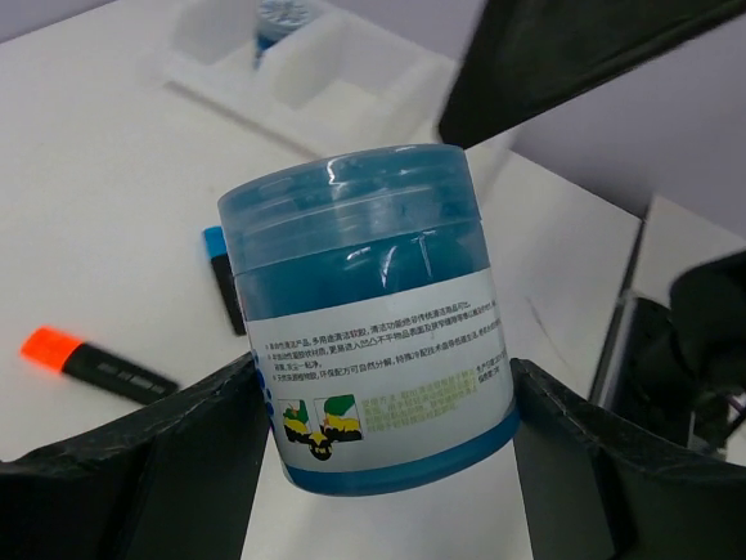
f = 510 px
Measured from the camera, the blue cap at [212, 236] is 0.434 meters away.
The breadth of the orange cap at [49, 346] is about 0.030 meters.
